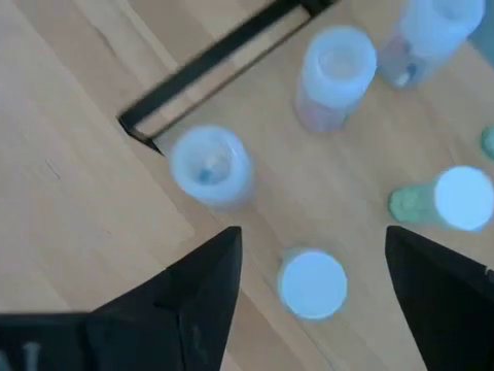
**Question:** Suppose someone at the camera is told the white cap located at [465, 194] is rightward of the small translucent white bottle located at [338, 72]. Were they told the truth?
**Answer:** yes

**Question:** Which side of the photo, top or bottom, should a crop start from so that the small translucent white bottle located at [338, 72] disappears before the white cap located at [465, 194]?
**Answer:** top

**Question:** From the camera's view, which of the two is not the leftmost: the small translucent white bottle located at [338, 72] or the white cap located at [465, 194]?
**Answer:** the white cap

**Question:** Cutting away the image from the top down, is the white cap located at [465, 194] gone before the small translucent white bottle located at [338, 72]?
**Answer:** no

